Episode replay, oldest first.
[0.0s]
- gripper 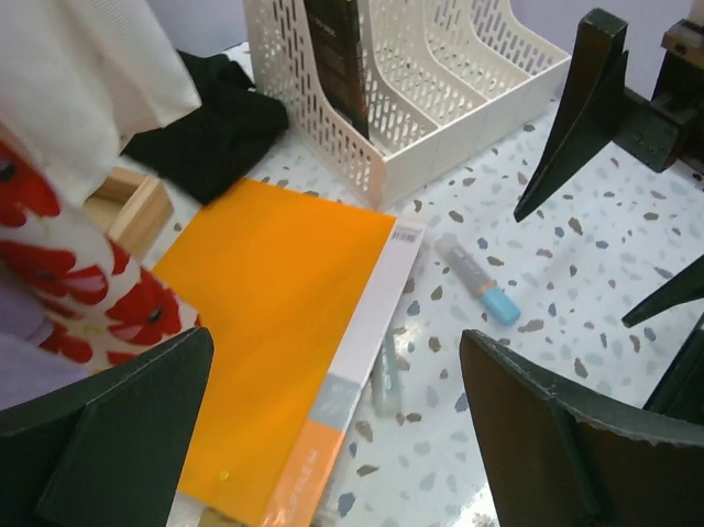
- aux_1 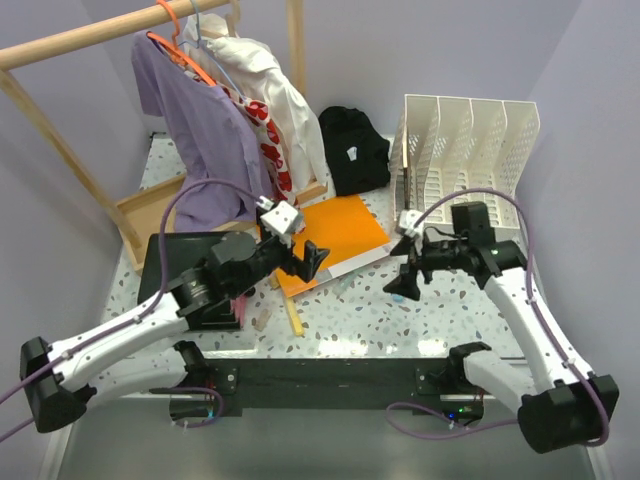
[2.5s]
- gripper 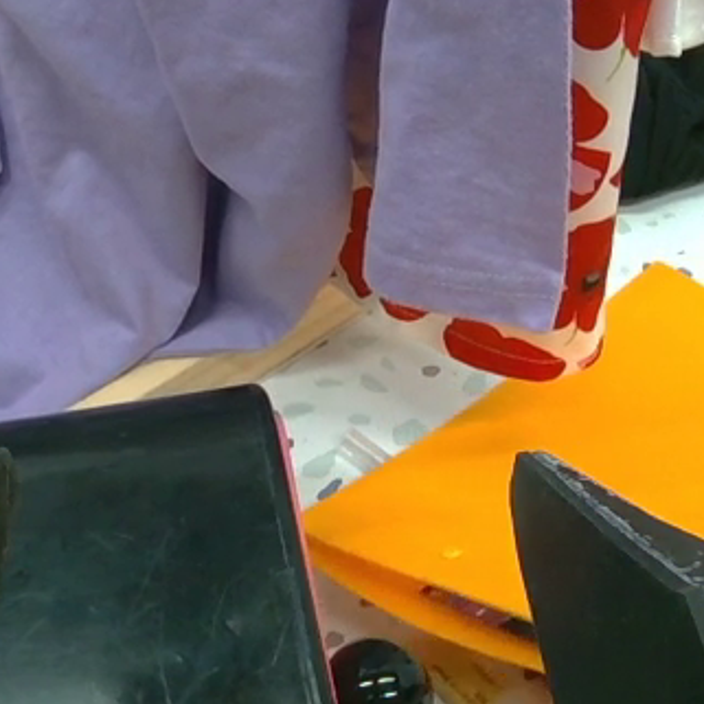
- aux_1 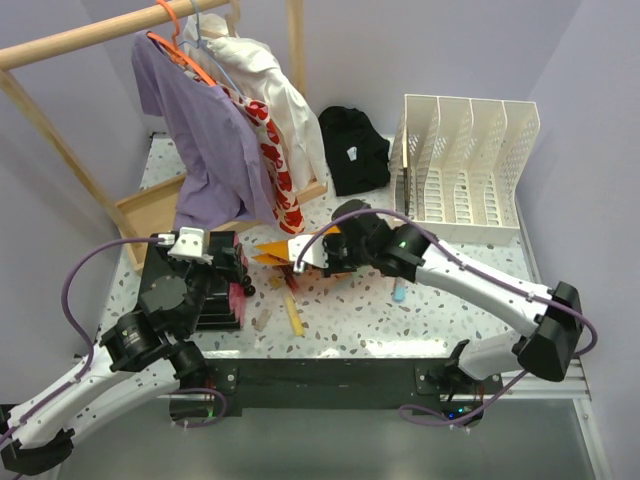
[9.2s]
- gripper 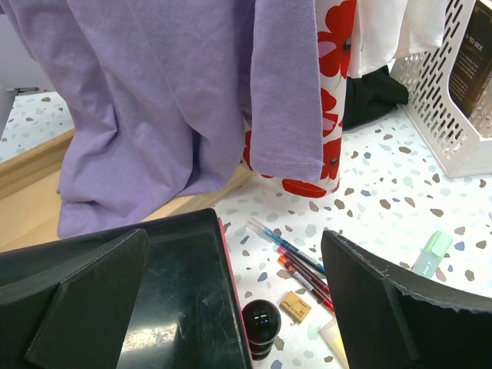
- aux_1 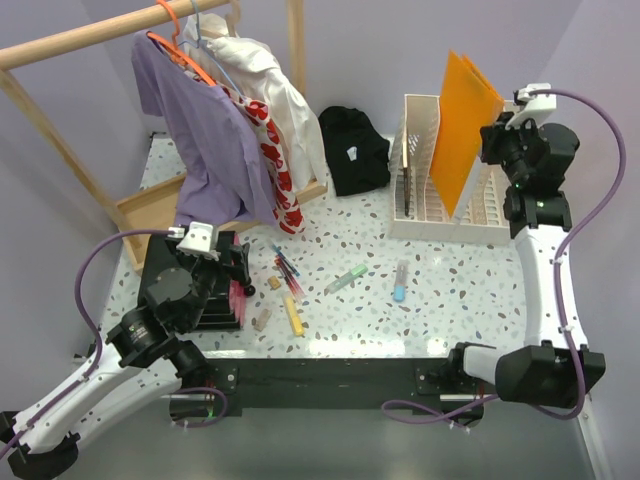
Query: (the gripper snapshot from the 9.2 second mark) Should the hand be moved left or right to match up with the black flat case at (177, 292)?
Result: left
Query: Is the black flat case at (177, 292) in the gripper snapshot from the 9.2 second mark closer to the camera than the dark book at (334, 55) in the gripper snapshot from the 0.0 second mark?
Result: yes
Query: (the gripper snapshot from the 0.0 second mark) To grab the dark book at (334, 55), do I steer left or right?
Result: left
